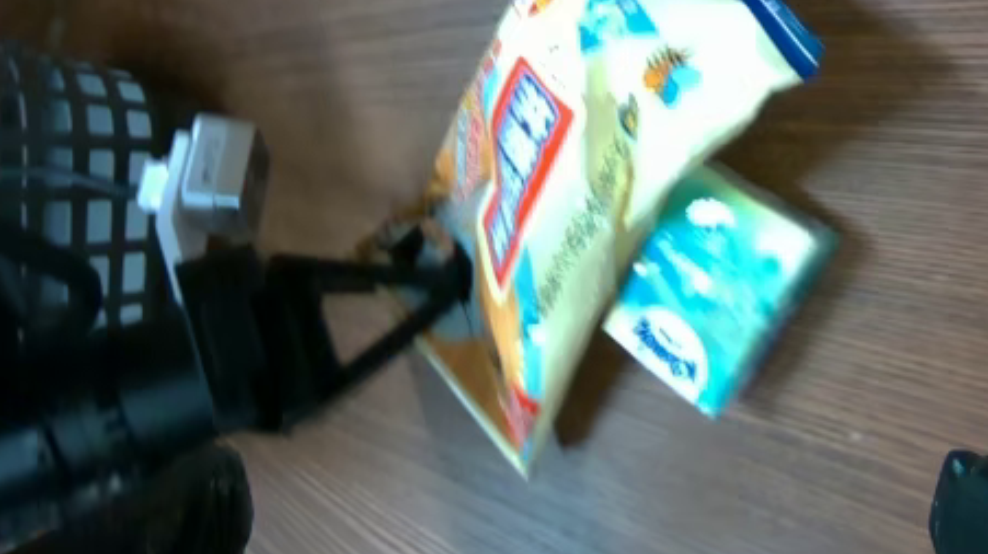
Prompt: Quick check: is the end effector to the left of the teal tissue pack? Return a boolean.
Response: true

Prompt: Is the straight-line separation between the packet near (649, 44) and the gripper's fingertips more than 8.3 centimetres? Return a boolean.
Response: true

Prompt: Which way in the image, up or down, should the robot move the teal tissue pack to put it at the packet?
Response: up

